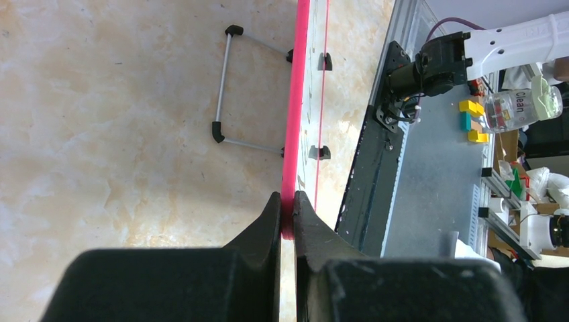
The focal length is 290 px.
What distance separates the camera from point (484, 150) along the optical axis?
2.903 ft

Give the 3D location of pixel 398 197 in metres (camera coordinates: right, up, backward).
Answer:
(0.215, -0.072, -0.571)

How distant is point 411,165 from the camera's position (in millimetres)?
614

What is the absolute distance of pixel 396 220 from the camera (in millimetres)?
560

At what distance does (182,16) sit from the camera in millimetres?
340

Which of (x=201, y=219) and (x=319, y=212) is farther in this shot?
(x=319, y=212)

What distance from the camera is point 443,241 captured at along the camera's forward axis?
668 millimetres

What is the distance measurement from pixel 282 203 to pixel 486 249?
0.901 meters

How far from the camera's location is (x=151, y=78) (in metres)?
0.312

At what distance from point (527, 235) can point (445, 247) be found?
468 millimetres

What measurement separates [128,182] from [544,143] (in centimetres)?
496.1

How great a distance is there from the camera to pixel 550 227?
89.1 cm

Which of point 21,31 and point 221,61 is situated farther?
point 221,61

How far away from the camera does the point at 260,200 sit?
38.0cm

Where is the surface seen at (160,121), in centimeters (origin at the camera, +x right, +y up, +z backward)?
(-14.0, 4.4, -31.4)

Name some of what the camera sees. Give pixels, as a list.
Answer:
- wire stand (217, 131)

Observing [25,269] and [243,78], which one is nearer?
[25,269]

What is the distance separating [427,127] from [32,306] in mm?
717
